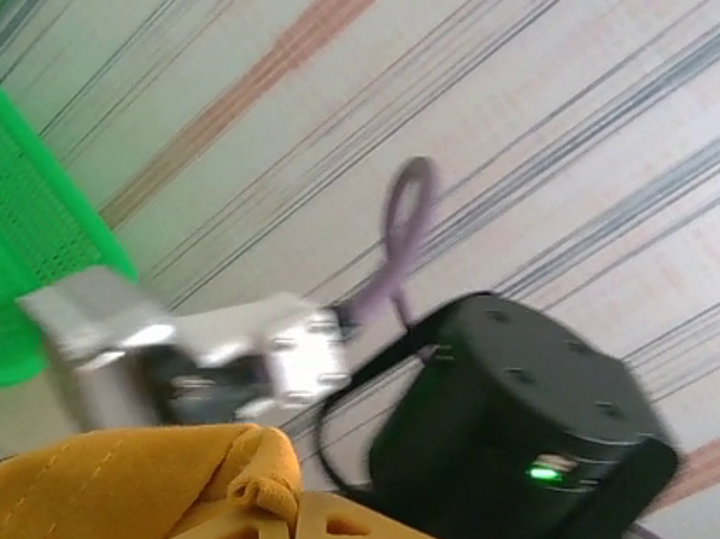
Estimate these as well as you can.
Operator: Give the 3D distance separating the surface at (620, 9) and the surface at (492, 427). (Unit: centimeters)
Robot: Roughly 50.5 centimeters
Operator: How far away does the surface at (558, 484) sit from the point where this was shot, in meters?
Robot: Roughly 0.174 meters
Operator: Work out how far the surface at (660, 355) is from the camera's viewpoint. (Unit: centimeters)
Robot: Roughly 62.0 centimeters
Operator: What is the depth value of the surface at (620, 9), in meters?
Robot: Roughly 0.574 meters
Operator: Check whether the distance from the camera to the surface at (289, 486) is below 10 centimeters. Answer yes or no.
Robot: Yes
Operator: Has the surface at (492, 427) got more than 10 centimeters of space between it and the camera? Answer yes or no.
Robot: Yes
